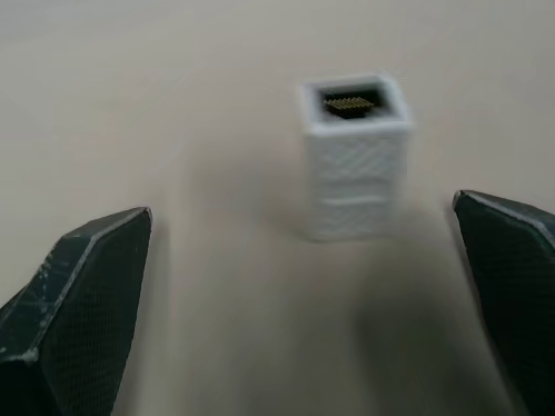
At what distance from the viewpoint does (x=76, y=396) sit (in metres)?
0.062

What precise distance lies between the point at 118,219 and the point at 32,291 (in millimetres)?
25

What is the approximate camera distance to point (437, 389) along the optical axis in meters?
0.081

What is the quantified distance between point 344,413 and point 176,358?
0.034 m

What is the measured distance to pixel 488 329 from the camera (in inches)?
3.28

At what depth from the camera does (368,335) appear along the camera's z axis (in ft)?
0.290

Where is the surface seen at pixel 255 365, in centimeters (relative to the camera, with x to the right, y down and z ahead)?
(-0.4, 3.1, 8.6)

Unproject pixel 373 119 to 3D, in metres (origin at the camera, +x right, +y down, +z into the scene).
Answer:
(0.018, -0.017, 0.084)

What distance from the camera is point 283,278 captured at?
97 mm

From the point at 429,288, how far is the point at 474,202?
0.021 meters

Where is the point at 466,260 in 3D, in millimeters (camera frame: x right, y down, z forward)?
(42, 12, 98)

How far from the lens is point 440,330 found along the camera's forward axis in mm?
88

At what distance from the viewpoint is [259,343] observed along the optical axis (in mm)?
88

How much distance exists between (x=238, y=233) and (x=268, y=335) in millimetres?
26

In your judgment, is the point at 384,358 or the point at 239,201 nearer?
the point at 384,358

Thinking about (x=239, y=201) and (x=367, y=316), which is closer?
(x=367, y=316)

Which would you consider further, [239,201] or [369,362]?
[239,201]

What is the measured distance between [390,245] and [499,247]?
0.026 meters

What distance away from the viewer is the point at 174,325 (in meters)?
0.091

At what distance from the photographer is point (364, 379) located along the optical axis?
83 mm
